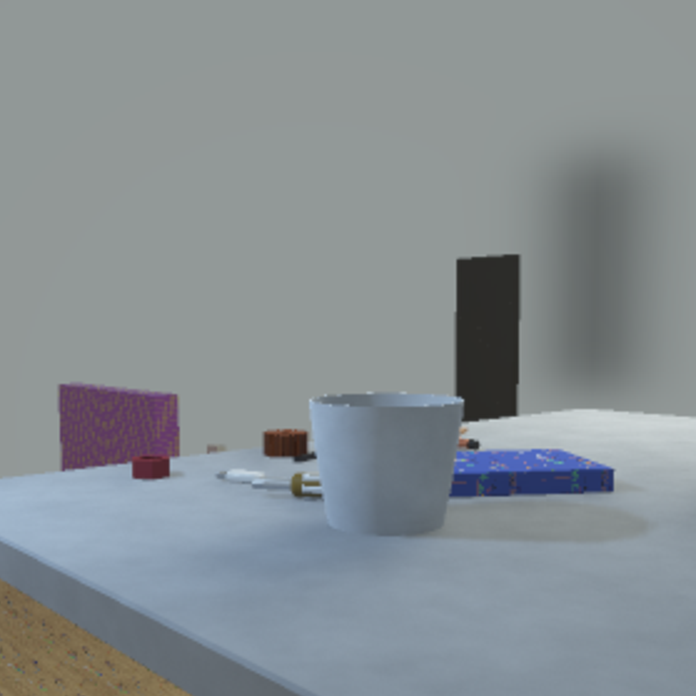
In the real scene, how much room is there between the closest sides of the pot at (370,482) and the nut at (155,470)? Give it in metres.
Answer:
0.207 m
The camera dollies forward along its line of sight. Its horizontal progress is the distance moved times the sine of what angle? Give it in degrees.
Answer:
88 deg
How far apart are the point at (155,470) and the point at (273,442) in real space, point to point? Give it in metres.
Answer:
0.157 m
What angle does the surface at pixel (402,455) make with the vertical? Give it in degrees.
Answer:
8 deg
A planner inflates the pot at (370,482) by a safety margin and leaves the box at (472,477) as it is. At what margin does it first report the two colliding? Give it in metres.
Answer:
0.047 m
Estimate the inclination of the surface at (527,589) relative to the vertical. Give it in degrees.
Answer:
90 deg
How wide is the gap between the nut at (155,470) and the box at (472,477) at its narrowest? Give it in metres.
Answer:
0.210 m
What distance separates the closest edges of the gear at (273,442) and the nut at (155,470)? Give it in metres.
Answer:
0.129 m
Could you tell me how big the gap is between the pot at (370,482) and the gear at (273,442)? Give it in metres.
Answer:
0.248 m
